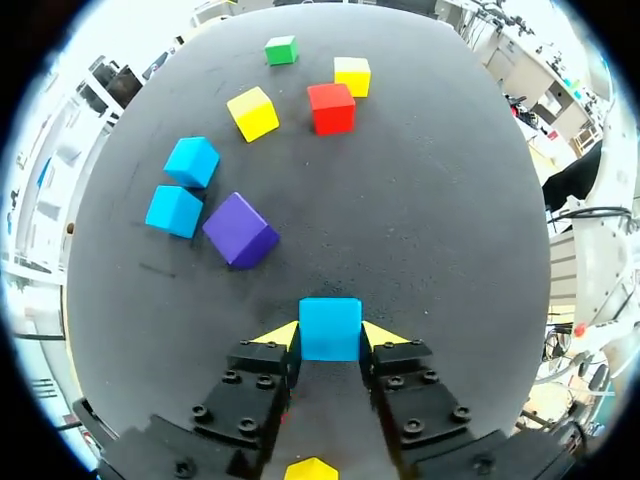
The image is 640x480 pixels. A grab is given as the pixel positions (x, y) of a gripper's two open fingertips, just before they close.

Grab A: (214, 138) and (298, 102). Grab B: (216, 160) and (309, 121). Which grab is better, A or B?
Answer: A

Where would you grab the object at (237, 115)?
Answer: [[228, 135], [282, 107]]

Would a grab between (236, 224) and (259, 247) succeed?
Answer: No

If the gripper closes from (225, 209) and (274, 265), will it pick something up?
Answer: Yes

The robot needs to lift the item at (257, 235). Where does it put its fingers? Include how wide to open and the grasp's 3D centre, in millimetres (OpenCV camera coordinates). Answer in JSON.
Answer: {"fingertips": [[223, 290], [275, 184]], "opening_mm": 78, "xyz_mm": [-52, -5, 128]}

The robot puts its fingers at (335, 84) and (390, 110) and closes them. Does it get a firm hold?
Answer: No

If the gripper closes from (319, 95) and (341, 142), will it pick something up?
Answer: Yes

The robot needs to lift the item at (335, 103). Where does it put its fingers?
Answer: [[298, 120], [362, 112]]

